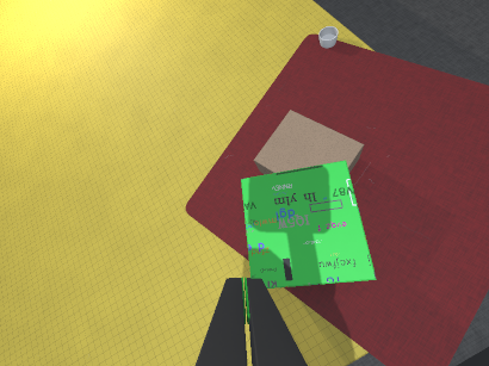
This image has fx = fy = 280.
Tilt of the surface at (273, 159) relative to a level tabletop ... 0 degrees
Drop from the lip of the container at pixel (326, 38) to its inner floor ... 1.5 cm
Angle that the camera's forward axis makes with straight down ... 23 degrees
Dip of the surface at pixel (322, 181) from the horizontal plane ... 0 degrees
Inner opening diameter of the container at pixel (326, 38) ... 3.0 cm
